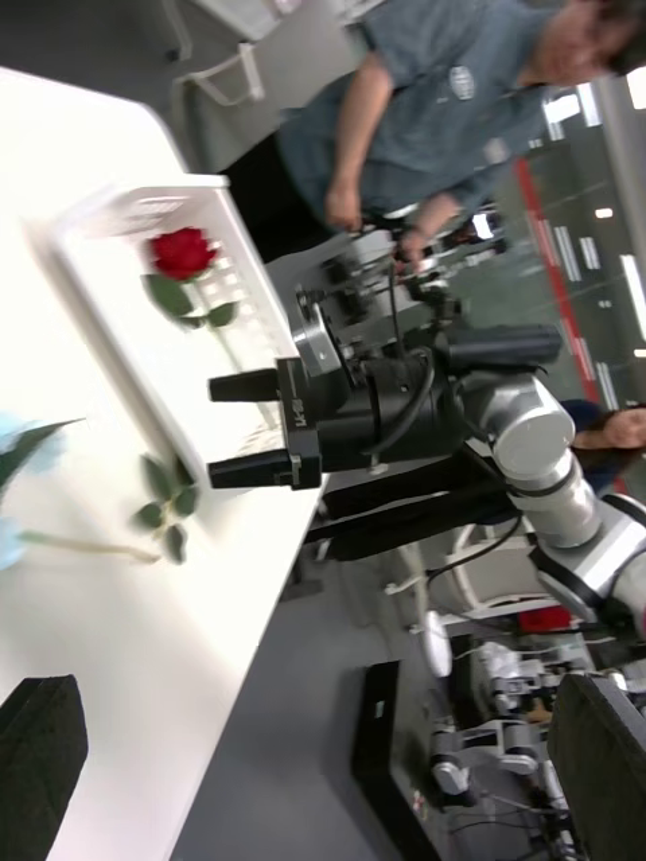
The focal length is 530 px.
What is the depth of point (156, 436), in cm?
62.7
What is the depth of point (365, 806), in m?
2.194
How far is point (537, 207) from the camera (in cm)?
430.2
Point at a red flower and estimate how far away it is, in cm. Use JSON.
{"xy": [183, 253], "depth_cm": 69.2}
